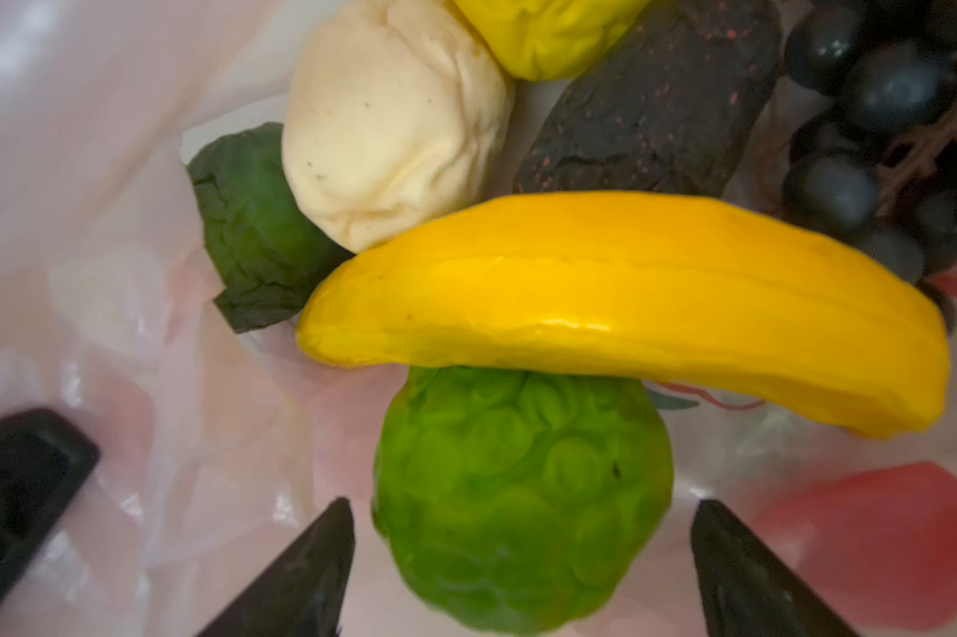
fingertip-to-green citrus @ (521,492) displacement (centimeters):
right by 0.1, up by 1.9, back by 0.6
